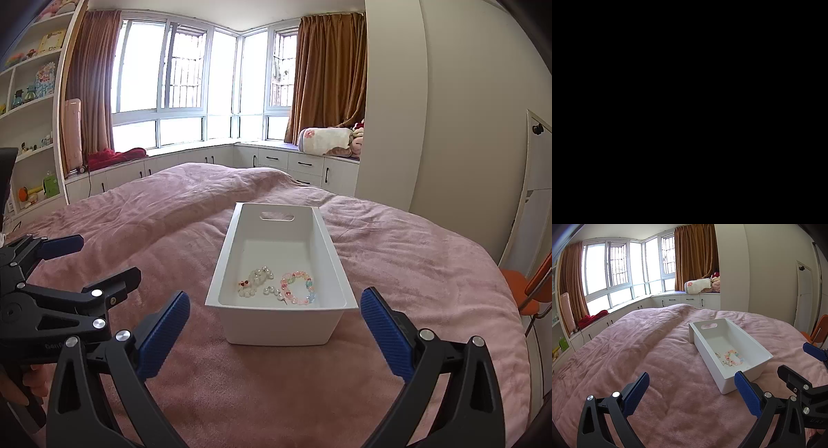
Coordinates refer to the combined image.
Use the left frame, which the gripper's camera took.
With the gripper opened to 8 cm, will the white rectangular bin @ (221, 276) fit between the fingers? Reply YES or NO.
NO
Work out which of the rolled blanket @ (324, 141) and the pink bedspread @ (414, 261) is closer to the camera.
The pink bedspread
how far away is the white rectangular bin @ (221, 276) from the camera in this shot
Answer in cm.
27.1 cm
